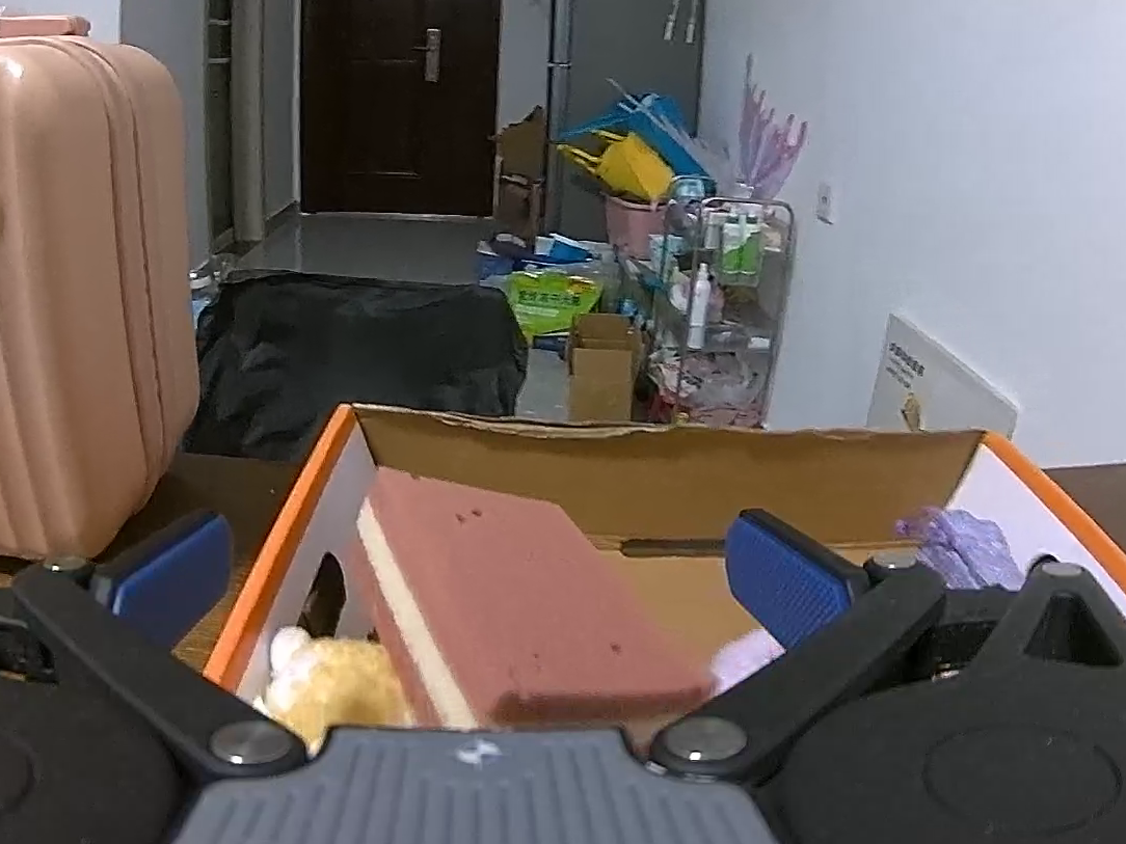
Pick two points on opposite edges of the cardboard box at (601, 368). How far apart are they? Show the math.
Real size ≈ 18.4 cm
Endpoints: (568, 368), (639, 368)
Apparent size = 639 - 568 = 71 px
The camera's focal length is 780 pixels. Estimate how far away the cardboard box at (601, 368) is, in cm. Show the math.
Depth = focal length · real size / apparent size = 780 · 18.4 / 71 = 202.1 cm
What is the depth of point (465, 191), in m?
4.682
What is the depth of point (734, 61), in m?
2.287
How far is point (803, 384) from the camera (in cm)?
173.0
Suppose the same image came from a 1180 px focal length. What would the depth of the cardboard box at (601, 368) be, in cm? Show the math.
Depth = focal length · real size / apparent size = 1180 · 18.4 / 71 = 305.8 cm
